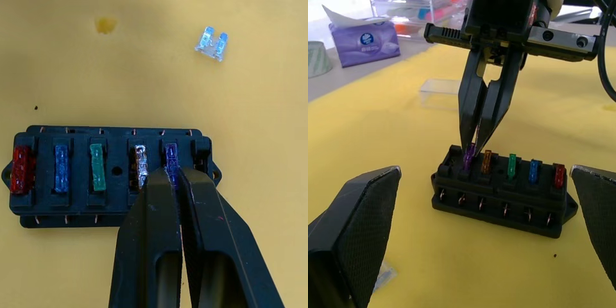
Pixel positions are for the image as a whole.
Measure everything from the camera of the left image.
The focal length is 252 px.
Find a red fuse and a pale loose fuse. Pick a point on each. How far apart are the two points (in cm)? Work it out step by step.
Red fuse: at (21, 170), depth ~ 10.0 cm
Pale loose fuse: at (213, 43), depth ~ 15.6 cm
Offset in the image plane ~ 11.8 cm
Depth offset = 15.6 - 10.0 = 5.6 cm
Total distance = sqrt(offset in the image plane**2 + depth offset**2) = sqrt(11.8**2 + 5.6**2) = 13.1 cm
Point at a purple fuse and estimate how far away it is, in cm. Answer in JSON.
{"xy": [171, 156], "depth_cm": 11.5}
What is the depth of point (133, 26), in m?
0.152
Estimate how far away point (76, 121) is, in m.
0.137
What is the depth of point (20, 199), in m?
0.101
